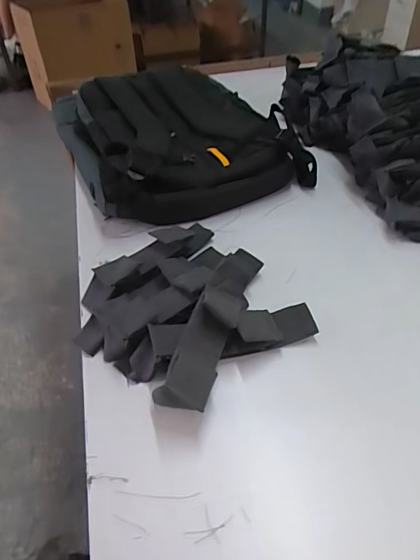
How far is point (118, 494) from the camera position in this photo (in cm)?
40.2

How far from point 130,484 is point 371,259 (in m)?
0.42

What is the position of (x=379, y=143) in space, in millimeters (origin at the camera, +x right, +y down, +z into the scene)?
(257, -207, 673)

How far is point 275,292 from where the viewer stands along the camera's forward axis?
22.66 inches

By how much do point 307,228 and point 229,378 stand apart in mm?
301

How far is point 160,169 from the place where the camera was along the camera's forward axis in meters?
0.70

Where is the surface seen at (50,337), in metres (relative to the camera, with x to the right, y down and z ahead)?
(-0.589, 0.211, 1.644)

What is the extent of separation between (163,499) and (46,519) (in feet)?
2.97

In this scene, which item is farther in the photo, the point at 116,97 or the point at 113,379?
the point at 116,97

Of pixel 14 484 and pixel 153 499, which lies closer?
pixel 153 499

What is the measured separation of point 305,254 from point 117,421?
1.123 feet

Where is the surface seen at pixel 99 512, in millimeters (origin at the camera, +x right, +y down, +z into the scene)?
(-97, 204, 391)

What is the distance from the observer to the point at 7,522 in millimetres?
1131

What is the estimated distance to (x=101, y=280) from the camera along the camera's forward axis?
22.64 inches

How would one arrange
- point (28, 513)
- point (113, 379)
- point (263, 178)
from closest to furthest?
point (113, 379), point (263, 178), point (28, 513)

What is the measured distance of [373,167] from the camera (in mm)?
700

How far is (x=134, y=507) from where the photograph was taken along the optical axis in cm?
39.3

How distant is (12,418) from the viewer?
4.522 feet

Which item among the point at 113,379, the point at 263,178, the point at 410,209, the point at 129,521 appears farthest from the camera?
the point at 263,178

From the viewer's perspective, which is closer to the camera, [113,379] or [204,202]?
[113,379]

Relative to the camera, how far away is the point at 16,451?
51.24 inches

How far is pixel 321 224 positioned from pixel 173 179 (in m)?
0.24

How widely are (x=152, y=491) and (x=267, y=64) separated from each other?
1.22m
